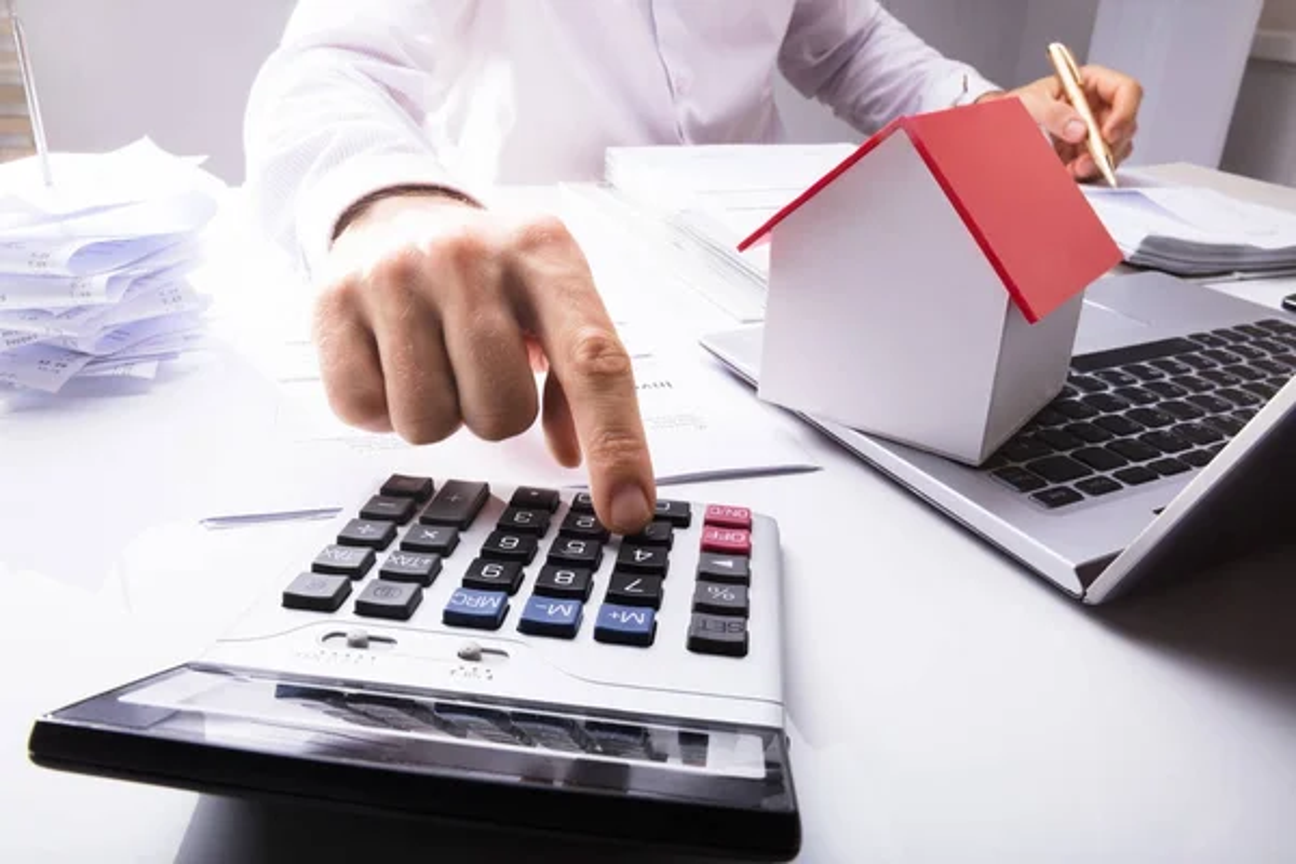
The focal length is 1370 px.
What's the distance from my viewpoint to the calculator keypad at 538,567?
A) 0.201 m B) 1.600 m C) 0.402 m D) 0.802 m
C)
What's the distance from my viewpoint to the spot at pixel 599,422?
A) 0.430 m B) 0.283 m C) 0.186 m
A)
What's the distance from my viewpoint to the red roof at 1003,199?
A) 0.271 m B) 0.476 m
B)
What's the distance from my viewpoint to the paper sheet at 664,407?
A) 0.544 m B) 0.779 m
A)
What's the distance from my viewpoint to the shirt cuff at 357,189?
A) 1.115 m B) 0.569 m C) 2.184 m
B)
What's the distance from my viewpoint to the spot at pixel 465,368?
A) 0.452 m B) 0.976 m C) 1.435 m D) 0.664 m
A)
